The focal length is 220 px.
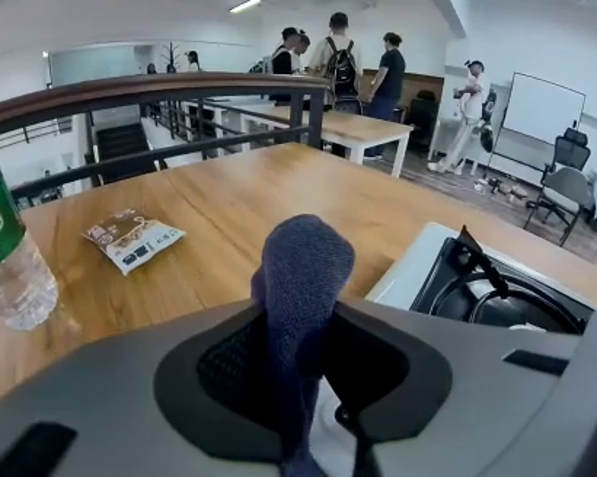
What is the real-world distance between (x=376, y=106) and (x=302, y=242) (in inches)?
111.60

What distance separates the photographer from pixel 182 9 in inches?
111.25

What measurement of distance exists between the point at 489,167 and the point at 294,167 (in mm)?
3984

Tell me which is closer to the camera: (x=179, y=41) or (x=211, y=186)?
(x=211, y=186)

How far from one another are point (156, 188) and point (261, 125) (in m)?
1.38

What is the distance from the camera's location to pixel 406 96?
324.3cm

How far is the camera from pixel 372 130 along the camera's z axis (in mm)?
1174

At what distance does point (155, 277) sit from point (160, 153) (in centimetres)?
47.8

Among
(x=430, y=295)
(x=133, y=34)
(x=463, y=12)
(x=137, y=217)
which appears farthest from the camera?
(x=133, y=34)

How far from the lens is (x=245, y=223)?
1.150 feet

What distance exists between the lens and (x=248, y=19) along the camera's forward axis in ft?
11.85

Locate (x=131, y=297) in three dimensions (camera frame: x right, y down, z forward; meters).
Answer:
(-0.187, 0.076, 0.218)

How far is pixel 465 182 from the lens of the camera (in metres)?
2.51

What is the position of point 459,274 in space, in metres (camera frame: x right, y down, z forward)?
(0.144, 0.038, 0.179)

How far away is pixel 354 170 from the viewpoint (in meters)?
0.57

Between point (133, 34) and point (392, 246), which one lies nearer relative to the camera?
point (392, 246)

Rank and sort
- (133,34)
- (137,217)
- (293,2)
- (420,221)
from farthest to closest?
(293,2)
(133,34)
(420,221)
(137,217)

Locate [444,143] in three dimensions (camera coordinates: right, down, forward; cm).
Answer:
(238.3, -142.3, 294.0)

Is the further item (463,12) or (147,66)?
(147,66)

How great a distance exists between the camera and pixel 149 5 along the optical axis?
7.734 ft

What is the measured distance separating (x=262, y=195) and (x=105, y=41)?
567.0 centimetres

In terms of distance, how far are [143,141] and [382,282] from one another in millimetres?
4998

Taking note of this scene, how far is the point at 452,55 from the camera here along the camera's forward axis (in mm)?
2297
